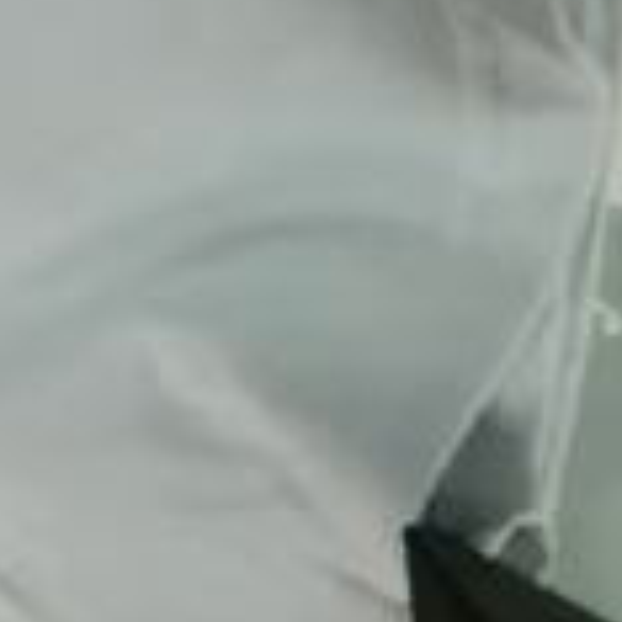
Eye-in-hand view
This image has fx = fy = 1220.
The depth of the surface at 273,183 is 9 in.
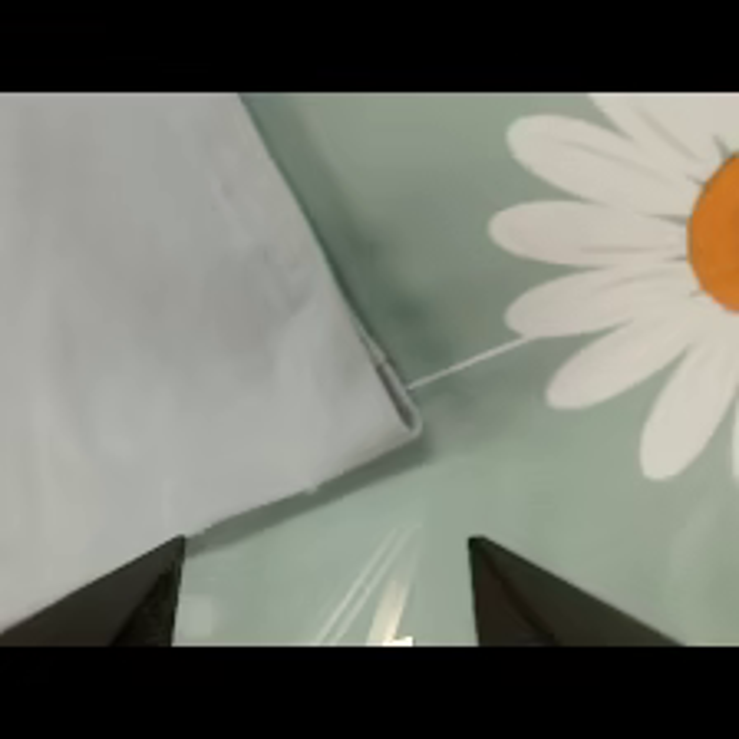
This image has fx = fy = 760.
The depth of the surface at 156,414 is 10 in.
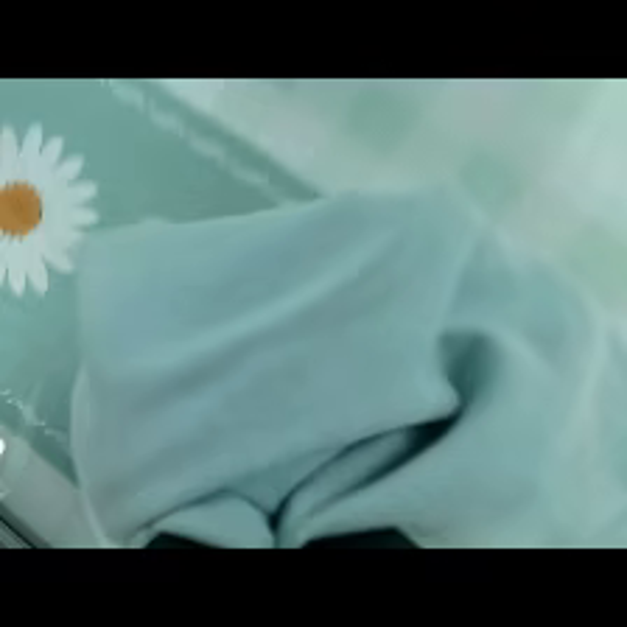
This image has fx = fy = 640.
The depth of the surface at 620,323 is 15 in.
